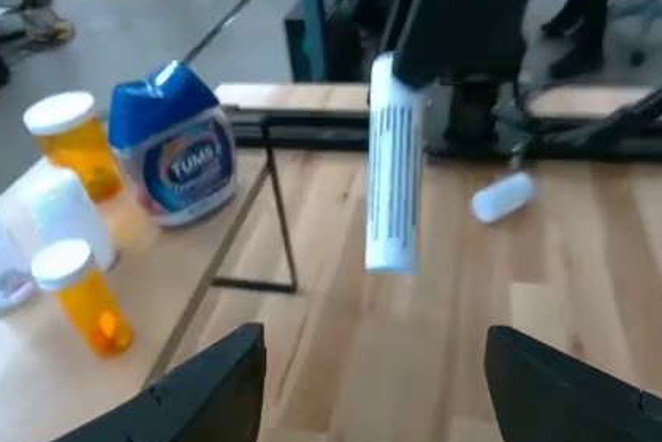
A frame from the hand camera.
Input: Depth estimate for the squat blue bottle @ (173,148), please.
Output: From the viewpoint of this photo, the squat blue bottle @ (173,148) is 29.9cm away.
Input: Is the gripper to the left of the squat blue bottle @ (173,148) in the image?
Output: No.
